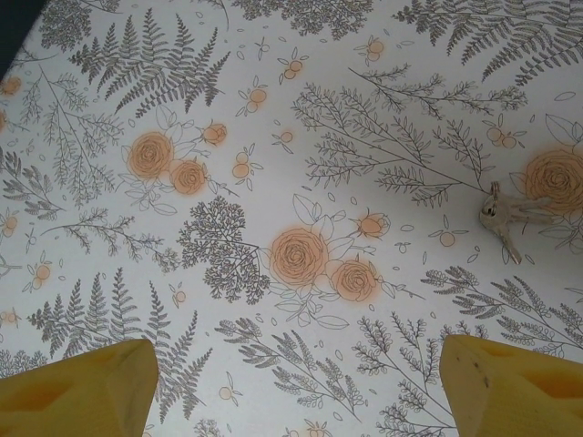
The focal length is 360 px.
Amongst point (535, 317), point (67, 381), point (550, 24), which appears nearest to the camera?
point (67, 381)

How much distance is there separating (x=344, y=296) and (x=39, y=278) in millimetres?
246

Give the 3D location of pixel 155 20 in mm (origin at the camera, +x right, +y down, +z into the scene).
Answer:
(-123, -176, 313)

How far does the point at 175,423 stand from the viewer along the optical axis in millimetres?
241

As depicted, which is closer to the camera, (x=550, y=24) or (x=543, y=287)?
(x=543, y=287)

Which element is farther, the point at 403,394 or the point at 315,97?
the point at 315,97

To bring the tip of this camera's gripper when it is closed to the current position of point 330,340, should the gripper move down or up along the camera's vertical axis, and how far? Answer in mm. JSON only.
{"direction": "down", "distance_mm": 44}

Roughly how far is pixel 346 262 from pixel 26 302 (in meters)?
0.259

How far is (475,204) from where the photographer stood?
228 mm

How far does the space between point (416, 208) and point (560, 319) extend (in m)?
0.104

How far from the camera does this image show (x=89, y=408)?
0.065 meters

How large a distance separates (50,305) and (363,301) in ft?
0.799

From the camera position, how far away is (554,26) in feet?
0.785

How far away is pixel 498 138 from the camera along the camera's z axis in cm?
23.3

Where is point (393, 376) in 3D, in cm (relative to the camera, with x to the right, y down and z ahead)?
(6.2, 9.8, 21.9)

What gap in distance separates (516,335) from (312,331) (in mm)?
123

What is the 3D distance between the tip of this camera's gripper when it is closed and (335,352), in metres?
0.147

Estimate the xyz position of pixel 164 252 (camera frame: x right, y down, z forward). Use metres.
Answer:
(-0.098, 0.026, 0.268)

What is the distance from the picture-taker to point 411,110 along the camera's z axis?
0.249 metres

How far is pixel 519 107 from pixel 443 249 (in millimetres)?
109

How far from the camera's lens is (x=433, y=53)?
9.98 inches

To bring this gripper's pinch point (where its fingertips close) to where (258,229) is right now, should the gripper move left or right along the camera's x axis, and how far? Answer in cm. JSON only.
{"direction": "left", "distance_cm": 2.7}

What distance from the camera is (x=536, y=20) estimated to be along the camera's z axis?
24.3 cm

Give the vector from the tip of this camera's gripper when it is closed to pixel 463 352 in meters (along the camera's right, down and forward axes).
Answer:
(0.038, -0.004, -0.011)

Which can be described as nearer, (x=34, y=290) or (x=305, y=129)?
(x=305, y=129)

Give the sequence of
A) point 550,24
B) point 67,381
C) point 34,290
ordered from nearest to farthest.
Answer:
point 67,381
point 550,24
point 34,290

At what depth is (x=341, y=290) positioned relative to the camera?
235mm
